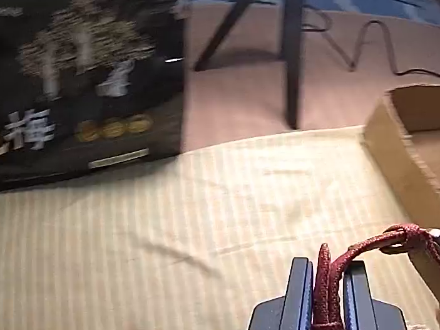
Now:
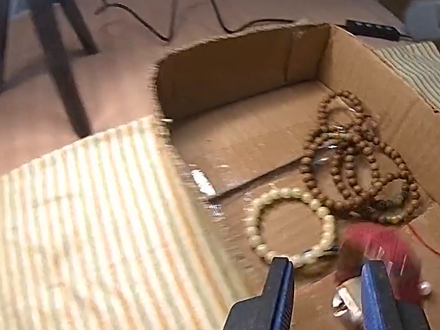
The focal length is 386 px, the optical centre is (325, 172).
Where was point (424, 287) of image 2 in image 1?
out of view
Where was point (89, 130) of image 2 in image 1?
[298, 124]
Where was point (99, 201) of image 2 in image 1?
[324, 182]
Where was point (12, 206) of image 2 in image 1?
[243, 168]
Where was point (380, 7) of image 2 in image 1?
out of view
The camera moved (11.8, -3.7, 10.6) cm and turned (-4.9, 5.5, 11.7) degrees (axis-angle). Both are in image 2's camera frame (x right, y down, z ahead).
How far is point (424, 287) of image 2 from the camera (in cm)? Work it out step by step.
Same point in image 1: out of view, so can't triangulate
Estimated depth: about 23.7 cm
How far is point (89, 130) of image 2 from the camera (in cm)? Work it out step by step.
Same point in image 1: (298, 124)
Lens distortion: too large to triangulate
Estimated depth: about 26.9 cm
